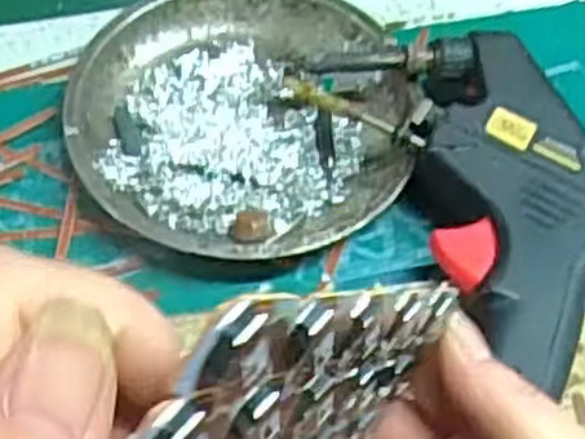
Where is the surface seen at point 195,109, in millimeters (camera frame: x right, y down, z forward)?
(-42, -47, 413)

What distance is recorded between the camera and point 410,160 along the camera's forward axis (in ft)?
1.27

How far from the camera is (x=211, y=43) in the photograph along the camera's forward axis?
1.445 feet

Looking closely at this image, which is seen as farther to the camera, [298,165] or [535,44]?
[535,44]

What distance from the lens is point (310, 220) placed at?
39.0cm

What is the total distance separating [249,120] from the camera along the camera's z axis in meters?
0.41

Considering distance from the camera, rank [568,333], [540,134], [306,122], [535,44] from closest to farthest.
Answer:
[568,333]
[540,134]
[306,122]
[535,44]

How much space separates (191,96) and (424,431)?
7.74 inches

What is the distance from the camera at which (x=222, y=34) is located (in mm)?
442

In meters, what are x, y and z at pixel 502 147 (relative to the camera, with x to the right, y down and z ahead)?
(0.080, -0.027, 0.372)

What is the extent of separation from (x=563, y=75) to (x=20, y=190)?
24.6 centimetres

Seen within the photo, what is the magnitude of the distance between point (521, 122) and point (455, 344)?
0.462 ft

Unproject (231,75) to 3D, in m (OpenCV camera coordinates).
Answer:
(-0.027, -0.063, 0.426)

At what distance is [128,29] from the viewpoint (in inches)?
16.79

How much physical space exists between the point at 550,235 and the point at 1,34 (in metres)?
0.26

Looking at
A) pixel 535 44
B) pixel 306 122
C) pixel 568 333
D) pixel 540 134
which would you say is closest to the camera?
pixel 568 333

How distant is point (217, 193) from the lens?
38.8 centimetres

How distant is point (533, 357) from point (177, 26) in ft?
0.72

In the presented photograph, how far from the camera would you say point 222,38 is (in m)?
0.44

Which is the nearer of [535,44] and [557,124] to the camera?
[557,124]

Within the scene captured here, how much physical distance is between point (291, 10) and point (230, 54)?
36 mm

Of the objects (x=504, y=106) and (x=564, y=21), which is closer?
(x=504, y=106)

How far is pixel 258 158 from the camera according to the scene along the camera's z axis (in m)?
0.40
